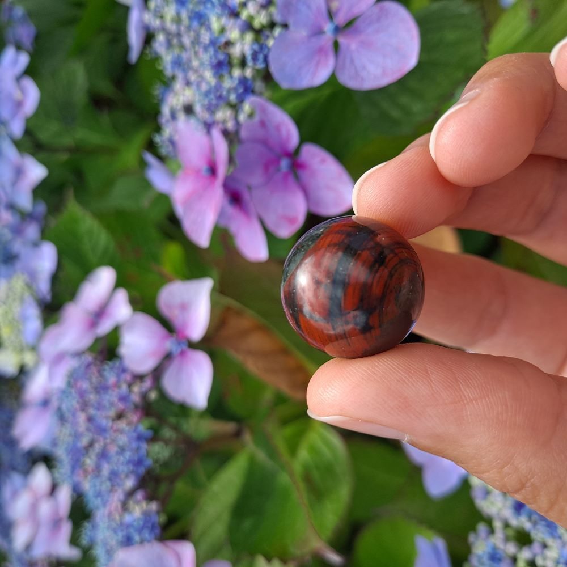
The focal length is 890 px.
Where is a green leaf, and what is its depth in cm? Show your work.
Position in the image: (276, 494)
Opposite edges: (198, 549), (344, 447)
Apparent span = √((344 - 198)² + (549 - 447)²) = 178 px
True span ≈ 4.2 cm
Distance from the camera = focal length · true span / apparent span = 890 · 4.2 / 178 = 21.0 cm
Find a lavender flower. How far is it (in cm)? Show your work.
Position in the image: (287, 171)
Opposite edges: (249, 100), (325, 215)
Apparent span = √((325 - 249)² + (215 - 100)²) = 138 px
True span ≈ 2.9 cm
Distance from the camera = focal length · true span / apparent span = 890 · 2.9 / 138 = 18.7 cm
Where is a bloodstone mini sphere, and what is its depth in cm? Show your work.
Position in the image: (352, 287)
Opposite edges: (283, 275), (423, 299)
Apparent span = √((423 - 283)² + (299 - 275)²) = 142 px
True span ≈ 2.3 cm
Distance from the camera = focal length · true span / apparent span = 890 · 2.3 / 142 = 14.4 cm
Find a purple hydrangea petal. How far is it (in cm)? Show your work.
Position in the image: (243, 221)
Opposite edges: (227, 178), (258, 261)
Apparent span = √((258 - 227)² + (261 - 178)²) = 89 px
True span ≈ 1.9 cm
Distance from the camera = focal length · true span / apparent span = 890 · 1.9 / 89 = 19.0 cm
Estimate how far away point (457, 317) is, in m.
0.185
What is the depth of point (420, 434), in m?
0.144
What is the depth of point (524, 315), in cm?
18.7
